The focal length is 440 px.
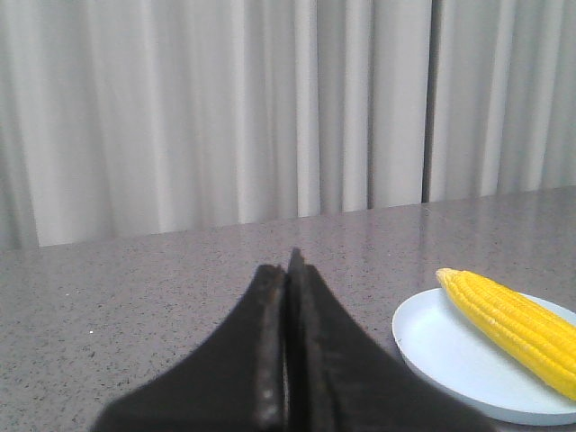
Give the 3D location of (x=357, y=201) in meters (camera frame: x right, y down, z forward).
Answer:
(0.129, 0.010, 0.822)

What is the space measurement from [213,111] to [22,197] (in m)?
0.323

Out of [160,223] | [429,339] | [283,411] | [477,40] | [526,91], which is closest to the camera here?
[283,411]

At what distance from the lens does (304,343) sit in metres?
0.085

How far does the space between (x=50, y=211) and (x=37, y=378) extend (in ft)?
1.173

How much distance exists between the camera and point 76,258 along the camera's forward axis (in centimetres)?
64.6

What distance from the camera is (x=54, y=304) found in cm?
51.5

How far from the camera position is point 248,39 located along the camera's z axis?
696mm

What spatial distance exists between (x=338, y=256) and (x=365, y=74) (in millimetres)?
336

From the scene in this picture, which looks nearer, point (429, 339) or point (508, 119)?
point (429, 339)

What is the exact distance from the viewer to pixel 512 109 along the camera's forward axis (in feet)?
2.814

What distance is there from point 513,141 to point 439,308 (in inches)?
21.89

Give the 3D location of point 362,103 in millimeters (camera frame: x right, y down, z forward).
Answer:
(129, -162, 775)

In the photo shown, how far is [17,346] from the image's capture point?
43.8 cm

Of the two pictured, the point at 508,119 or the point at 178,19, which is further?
the point at 508,119

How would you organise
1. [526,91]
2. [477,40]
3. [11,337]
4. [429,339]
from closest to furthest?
[429,339]
[11,337]
[477,40]
[526,91]

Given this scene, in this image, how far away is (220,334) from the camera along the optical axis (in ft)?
0.268

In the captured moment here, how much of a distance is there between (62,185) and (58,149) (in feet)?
0.182

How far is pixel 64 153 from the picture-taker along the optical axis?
671 mm

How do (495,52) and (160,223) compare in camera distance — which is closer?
(160,223)

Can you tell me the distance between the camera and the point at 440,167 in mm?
851

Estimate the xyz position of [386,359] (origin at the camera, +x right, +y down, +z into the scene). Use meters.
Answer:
(0.016, 0.028, 0.075)

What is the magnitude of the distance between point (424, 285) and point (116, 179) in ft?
1.634
